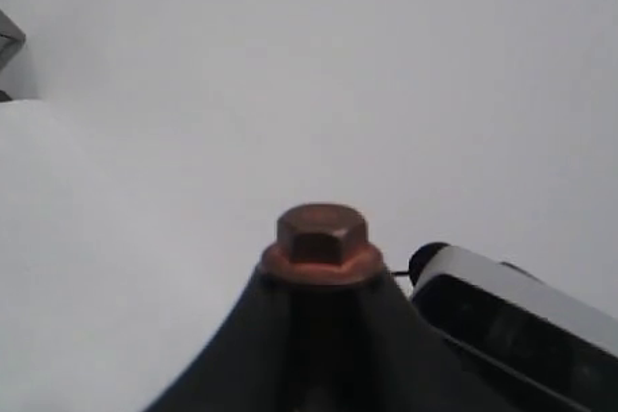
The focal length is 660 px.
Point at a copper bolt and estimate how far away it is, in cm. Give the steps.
Position in the image: (320, 249)
Edges: (273, 245), (371, 245)
Size in the image = 371 - 273 = 98 px
Physical size ≈ 1.6 cm
Depth = focal length * physical size / size in the image = 660 * 1.6 / 98 = 10.8 cm
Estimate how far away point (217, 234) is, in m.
0.757
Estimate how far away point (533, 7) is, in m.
0.707
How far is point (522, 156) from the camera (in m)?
0.700
